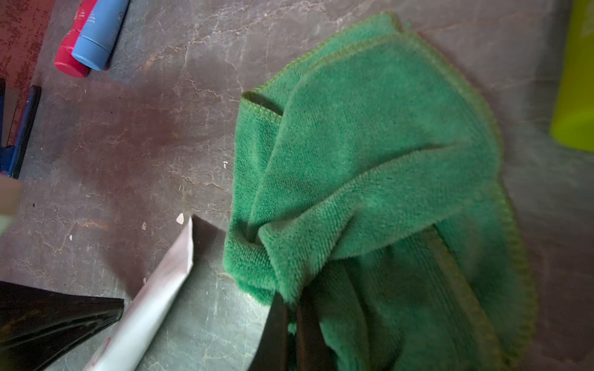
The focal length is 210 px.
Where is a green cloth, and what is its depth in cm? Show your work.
Position in the image: (370, 160)
Endpoints: (233, 192), (505, 192)
Apparent size = 505 − 233 = 272 px
Physical size ≈ 13.6 cm
Depth = focal length × physical size ÷ apparent size = 210 × 13.6 ÷ 272 = 10.5 cm
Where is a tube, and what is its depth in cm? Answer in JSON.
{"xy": [151, 305], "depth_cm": 14.0}
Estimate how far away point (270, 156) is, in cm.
11.8
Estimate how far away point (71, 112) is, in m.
0.296
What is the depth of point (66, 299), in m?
0.142
